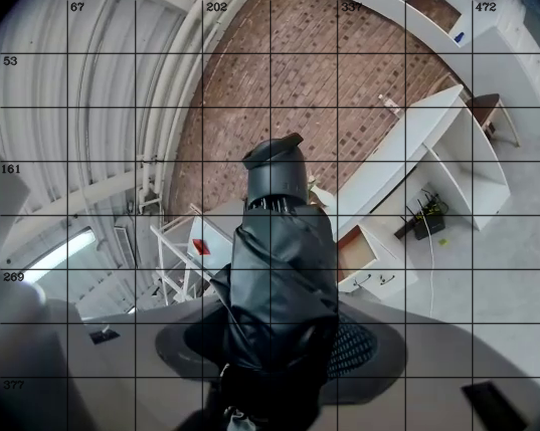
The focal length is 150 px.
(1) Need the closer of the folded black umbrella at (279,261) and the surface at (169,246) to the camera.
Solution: the folded black umbrella at (279,261)
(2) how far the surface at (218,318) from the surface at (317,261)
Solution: 70 millimeters
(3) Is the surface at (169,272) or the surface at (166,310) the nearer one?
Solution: the surface at (166,310)
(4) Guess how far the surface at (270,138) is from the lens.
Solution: 1246 millimeters
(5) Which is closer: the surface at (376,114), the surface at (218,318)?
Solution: the surface at (218,318)
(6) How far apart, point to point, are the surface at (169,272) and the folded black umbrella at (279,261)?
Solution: 2363 millimeters
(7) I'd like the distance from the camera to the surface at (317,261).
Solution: 88 millimeters
